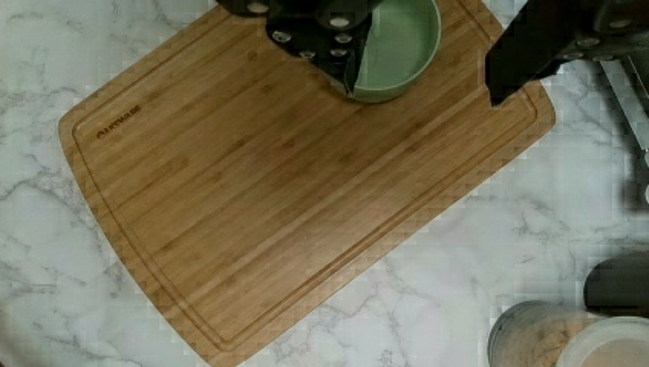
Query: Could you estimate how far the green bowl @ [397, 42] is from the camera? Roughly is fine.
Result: It's about 45cm away.
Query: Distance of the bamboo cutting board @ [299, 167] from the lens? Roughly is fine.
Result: About 45cm.
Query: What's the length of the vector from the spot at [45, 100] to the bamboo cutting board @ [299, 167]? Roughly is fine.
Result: 27cm
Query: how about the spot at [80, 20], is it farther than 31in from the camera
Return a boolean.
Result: False
